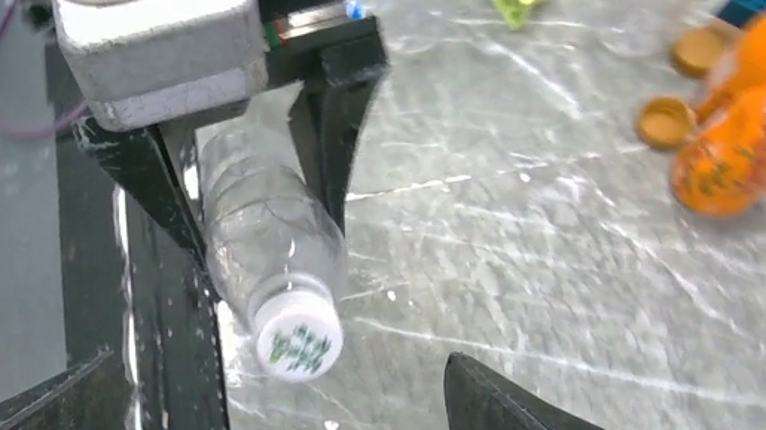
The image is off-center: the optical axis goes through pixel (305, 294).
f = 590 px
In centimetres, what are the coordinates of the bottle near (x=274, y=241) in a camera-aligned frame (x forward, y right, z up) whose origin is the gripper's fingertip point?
[7.4, -0.6, 3.8]
